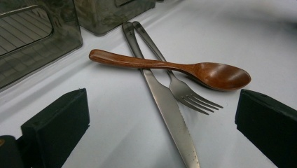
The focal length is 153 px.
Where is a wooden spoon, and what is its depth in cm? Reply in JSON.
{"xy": [168, 66], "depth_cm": 17.3}
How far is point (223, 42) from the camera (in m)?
0.245
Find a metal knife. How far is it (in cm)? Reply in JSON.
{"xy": [164, 101], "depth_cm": 15.4}
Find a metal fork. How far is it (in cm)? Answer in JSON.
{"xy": [181, 91], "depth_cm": 16.5}
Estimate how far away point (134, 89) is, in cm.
16.6
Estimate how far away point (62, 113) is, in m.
0.064
